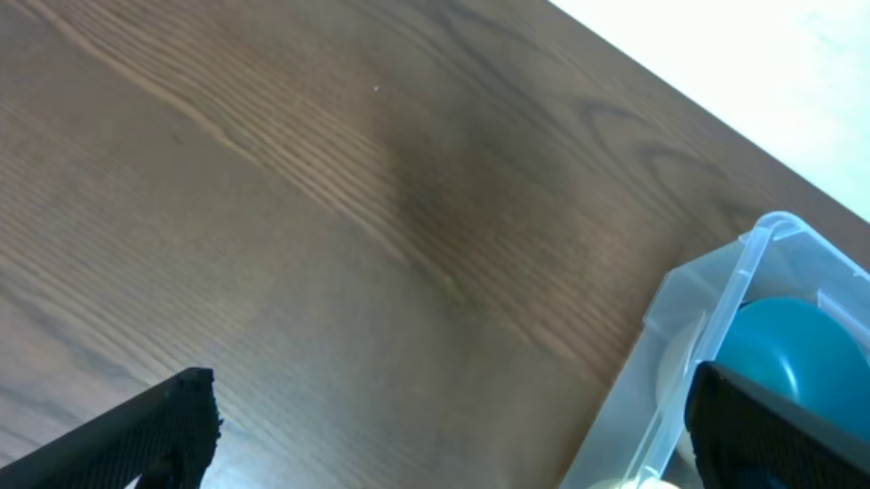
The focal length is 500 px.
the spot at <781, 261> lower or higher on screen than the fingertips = Higher.
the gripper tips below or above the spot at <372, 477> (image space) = Above.
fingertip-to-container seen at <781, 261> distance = 421 mm.
